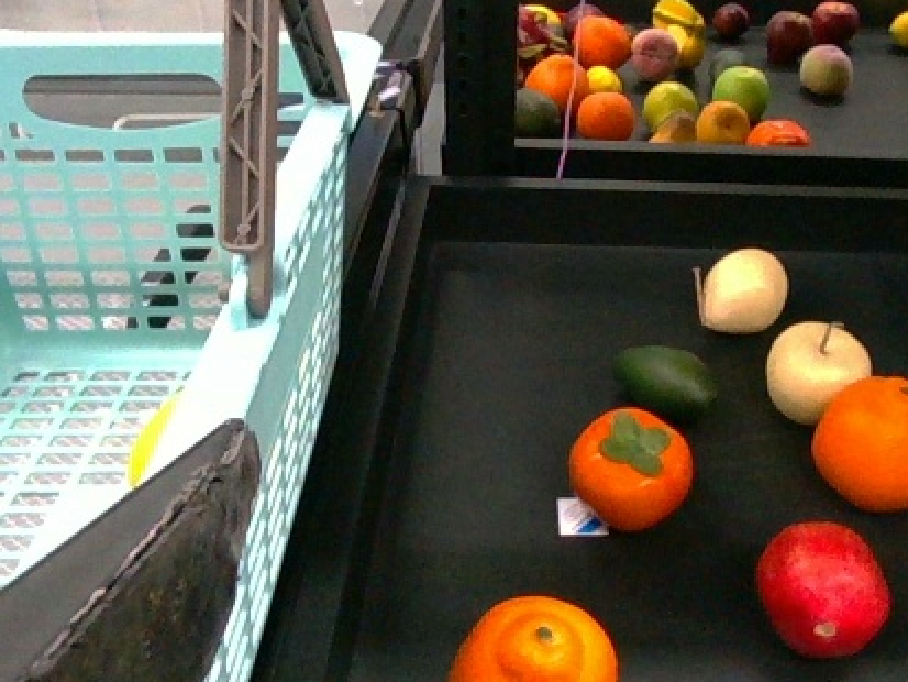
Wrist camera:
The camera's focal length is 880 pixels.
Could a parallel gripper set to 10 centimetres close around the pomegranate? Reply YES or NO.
YES
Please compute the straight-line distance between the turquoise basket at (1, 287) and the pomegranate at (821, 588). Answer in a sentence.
The actual distance between the turquoise basket and the pomegranate is close to 51.4 centimetres.
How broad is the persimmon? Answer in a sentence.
In reality, the persimmon is 8.4 centimetres wide.
